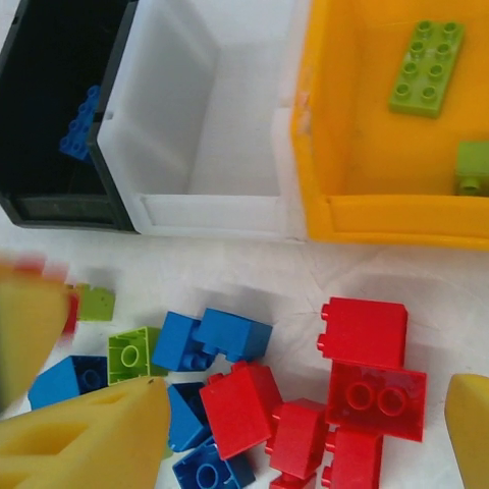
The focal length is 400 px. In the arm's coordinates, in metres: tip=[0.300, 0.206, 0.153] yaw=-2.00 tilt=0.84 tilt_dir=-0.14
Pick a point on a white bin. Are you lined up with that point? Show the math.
White bin: at (189, 145)
Where the gripper would land, going straight down: (376, 389)
Offset right in the image: about -0.126 m
Offset up in the image: about 0.170 m
Image right, in the arm's axes = (cos(yaw), sin(yaw)) = (cos(-2.00), sin(-2.00)) = (-0.416, -0.909)
Image up, in the arm's axes = (-sin(yaw), cos(yaw)) = (0.909, -0.416)
Move = offset right * image right + offset up * image up = -0.126 * (-0.416, -0.909) + 0.170 * (0.909, -0.416) = (0.207, 0.044) m
Target = tip + move = (0.300, 0.206) + (0.207, 0.044) = (0.507, 0.250) m
Length of the move = sqrt(0.207^2 + 0.044^2) = 0.212 m
Lined up (within 0.02 m)? 0.212 >= 0.02, so no
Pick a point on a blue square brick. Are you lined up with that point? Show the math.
Blue square brick: at (226, 333)
Where the gripper would land, going straight down: (376, 389)
Offset right in the image: about -0.080 m
Offset up in the image: about 0.030 m
Image right, in the arm's axes = (cos(yaw), sin(yaw)) = (cos(-2.00), sin(-2.00)) = (-0.416, -0.909)
Image up, in the arm's axes = (-sin(yaw), cos(yaw)) = (0.909, -0.416)
Move = offset right * image right + offset up * image up = -0.080 * (-0.416, -0.909) + 0.030 * (0.909, -0.416) = (0.061, 0.060) m
Target = tip + move = (0.300, 0.206) + (0.061, 0.060) = (0.361, 0.266) m
Length of the move = sqrt(0.061^2 + 0.060^2) = 0.086 m
Lined up (within 0.02 m)? 0.086 >= 0.02, so no
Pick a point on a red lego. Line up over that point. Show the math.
Red lego: at (241, 399)
Where the gripper would land, going straight down: (376, 389)
Offset right in the image: about -0.070 m
Offset up in the image: about -0.004 m
Image right, in the arm's axes = (cos(yaw), sin(yaw)) = (cos(-2.00), sin(-2.00)) = (-0.416, -0.909)
Image up, in the arm's axes = (-sin(yaw), cos(yaw)) = (0.909, -0.416)
Move = offset right * image right + offset up * image up = -0.070 * (-0.416, -0.909) + (-0.004) * (0.909, -0.416) = (0.025, 0.065) m
Target = tip + move = (0.300, 0.206) + (0.025, 0.065) = (0.325, 0.271) m
Length of the move = sqrt(0.025^2 + 0.065^2) = 0.070 m
Lined up before the move (within 0.02 m)? 0.070 >= 0.02, so no
